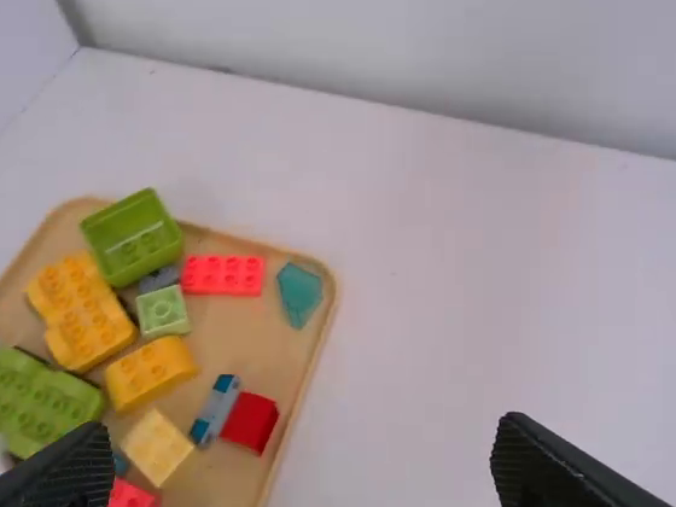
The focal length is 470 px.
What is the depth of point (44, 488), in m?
0.070
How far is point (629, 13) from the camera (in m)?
0.349
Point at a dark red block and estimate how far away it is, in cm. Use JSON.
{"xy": [250, 421], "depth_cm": 29.7}
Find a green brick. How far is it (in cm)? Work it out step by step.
Location: (134, 237)
Opposite edges: (95, 258), (173, 217)
Size in pixels = √((173 - 95)² + (258 - 217)²) = 88 px
True size ≈ 6.9 cm
Depth = focal length · true size / size in pixels = 470 · 6.9 / 88 = 36.9 cm
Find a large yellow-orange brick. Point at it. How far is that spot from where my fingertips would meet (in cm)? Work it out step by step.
Where the fingertips would meet: at (302, 443), depth ≈ 9.5 cm
Large yellow-orange brick: at (86, 315), depth ≈ 34.9 cm
Forward = object depth - fingertip depth = 34.9 - 9.5 = 25.4 cm
Right of the fingertips ≈ -15.9 cm
Down from the fingertips ≈ -0.2 cm
Total distance = √(forward² + right² + down²) = √(25.4² + (-15.9)² + (-0.2)²) = 30.0 cm
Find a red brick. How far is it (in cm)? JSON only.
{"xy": [223, 274], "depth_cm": 37.3}
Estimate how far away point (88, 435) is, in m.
0.086
